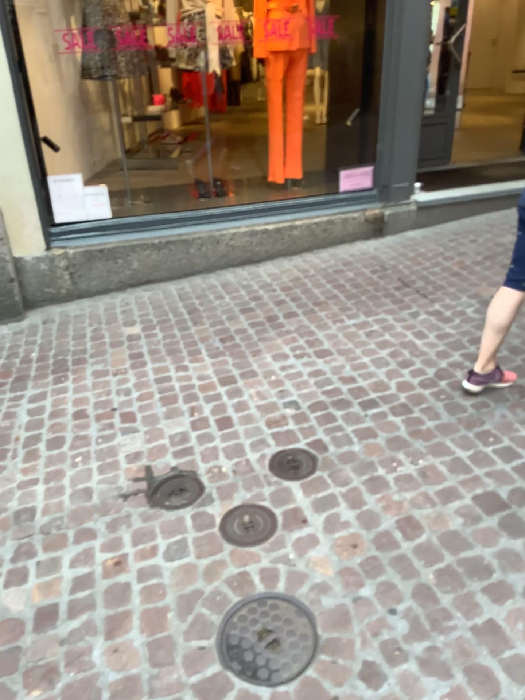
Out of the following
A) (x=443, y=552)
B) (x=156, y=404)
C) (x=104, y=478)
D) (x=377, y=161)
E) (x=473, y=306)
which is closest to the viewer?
(x=443, y=552)

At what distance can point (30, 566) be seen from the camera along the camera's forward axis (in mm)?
1970

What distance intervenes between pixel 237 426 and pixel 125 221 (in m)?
2.07

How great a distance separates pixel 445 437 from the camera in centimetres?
238

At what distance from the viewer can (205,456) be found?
241 centimetres

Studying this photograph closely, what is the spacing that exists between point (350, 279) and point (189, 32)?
77.1 inches

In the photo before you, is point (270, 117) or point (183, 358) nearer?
point (183, 358)

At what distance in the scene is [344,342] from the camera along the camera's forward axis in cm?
314

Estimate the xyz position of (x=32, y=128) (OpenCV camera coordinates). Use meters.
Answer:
(-1.42, -1.33, 3.54)

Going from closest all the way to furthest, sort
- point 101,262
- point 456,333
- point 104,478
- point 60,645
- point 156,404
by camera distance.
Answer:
point 60,645
point 104,478
point 156,404
point 456,333
point 101,262

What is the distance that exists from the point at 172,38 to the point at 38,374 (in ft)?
7.70

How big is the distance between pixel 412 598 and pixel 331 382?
1.24 meters

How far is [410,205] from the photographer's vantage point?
454 cm

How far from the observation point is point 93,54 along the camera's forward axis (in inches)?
144

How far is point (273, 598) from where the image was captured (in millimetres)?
1772

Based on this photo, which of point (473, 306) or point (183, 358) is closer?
point (183, 358)

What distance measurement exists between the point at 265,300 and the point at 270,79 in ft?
5.96

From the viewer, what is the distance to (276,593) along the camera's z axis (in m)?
1.79

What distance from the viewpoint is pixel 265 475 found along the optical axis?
2277 mm

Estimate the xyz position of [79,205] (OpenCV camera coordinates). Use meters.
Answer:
(-1.24, -0.94, 3.90)

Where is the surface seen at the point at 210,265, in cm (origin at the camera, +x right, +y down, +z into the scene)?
(-37, -56, 416)

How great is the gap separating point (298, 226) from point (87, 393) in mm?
2158
